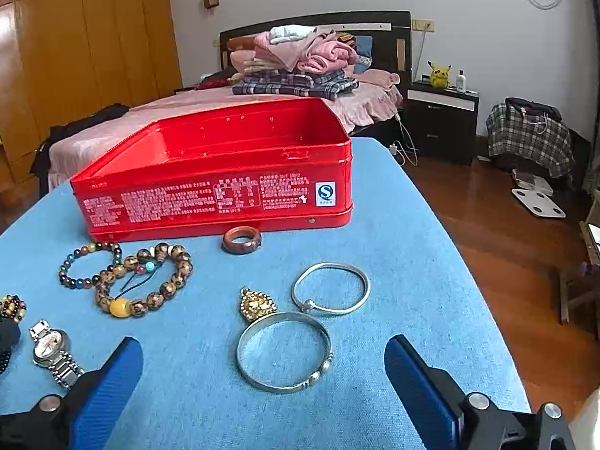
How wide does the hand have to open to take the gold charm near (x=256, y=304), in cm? 1.8 centimetres
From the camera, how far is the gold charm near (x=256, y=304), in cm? 17.3 centimetres
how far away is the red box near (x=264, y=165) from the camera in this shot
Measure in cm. 20.9 centimetres
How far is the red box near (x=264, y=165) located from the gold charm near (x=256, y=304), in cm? 9.8 centimetres
